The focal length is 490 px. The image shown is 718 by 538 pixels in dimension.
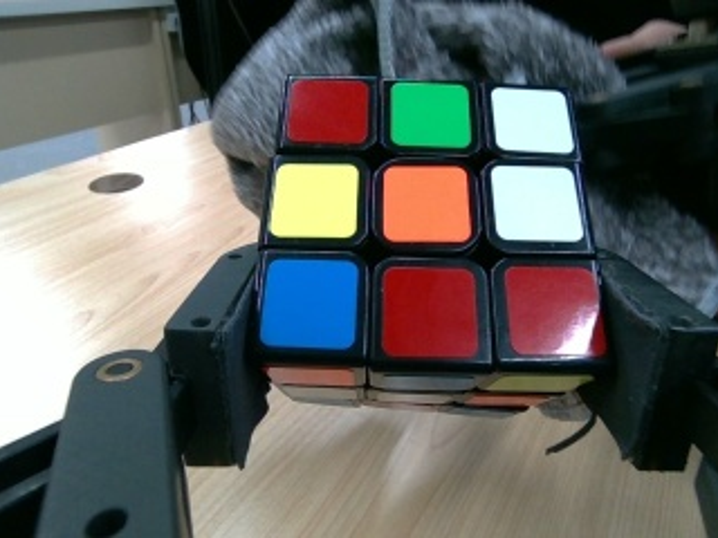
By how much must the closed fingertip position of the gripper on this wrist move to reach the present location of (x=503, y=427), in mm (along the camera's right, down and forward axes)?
(60, 70, 123)

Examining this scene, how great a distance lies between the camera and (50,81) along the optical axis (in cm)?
146.3

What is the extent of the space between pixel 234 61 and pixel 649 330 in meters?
1.58

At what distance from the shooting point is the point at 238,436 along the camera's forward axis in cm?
7.8

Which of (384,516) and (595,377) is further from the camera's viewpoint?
(384,516)

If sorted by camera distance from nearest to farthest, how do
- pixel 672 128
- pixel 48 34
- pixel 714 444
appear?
1. pixel 714 444
2. pixel 672 128
3. pixel 48 34

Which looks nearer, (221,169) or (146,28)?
(221,169)

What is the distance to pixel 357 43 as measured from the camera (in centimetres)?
15.7

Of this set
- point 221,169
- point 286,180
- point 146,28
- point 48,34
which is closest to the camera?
point 286,180

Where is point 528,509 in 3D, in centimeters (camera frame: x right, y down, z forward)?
(7.1, 10.1, 20.1)

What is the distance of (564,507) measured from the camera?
20.2 centimetres

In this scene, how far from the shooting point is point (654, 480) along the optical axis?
8.38 inches

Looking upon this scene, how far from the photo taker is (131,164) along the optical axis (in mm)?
508

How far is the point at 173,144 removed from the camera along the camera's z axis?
56.3 centimetres

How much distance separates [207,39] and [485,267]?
157.3cm

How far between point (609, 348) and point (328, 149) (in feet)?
0.20

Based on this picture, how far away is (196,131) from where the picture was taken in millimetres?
605

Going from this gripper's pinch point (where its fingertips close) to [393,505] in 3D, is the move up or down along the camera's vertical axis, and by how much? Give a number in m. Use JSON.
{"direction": "down", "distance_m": 0.091}

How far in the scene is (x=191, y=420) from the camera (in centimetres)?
7.3

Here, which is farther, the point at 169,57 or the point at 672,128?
the point at 169,57

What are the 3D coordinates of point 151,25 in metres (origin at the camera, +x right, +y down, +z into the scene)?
(-0.714, -0.839, 1.676)

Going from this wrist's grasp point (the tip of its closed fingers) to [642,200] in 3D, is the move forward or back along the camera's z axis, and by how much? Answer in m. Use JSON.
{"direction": "forward", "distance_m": 0.040}

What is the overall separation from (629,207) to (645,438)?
0.10 m

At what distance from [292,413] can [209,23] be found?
1.44 m

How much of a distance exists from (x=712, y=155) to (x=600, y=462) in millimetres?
145

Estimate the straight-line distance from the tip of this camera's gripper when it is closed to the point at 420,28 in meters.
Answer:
0.09

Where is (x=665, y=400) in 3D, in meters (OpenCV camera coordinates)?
(0.045, 0.019, 0.070)
